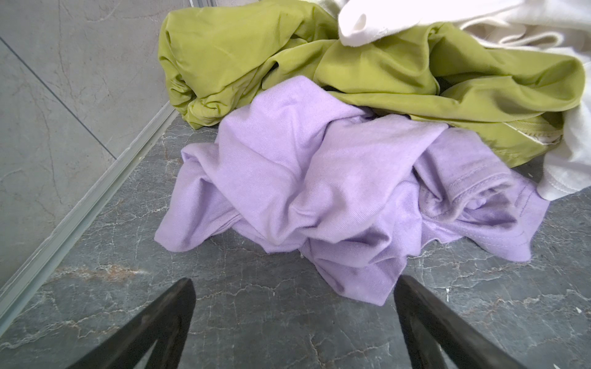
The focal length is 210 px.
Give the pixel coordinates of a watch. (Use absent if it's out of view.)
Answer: absent
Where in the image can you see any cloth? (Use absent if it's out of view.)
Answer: (x=319, y=179)
